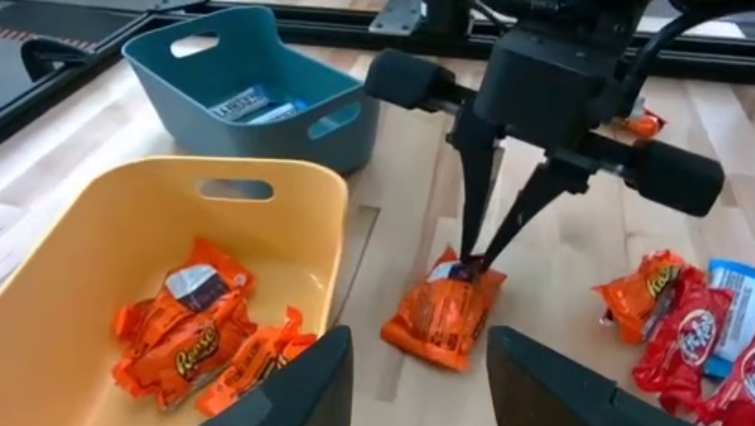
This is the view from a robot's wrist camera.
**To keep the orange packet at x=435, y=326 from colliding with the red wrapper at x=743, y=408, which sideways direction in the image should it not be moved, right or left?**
right

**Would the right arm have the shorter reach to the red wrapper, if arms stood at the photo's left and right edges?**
yes

